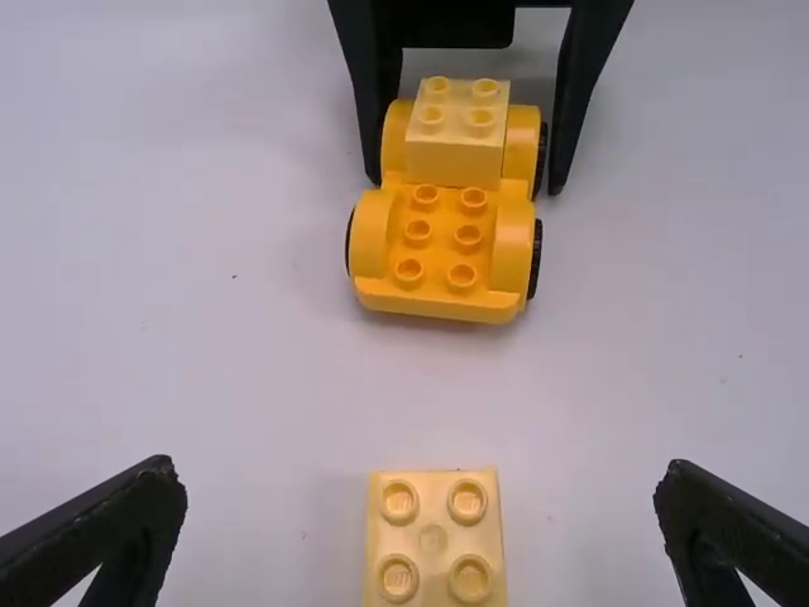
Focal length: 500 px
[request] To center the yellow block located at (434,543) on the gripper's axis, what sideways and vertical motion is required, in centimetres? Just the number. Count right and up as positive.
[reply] 0.4, -2.4
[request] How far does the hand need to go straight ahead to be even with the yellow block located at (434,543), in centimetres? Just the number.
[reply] 0.7
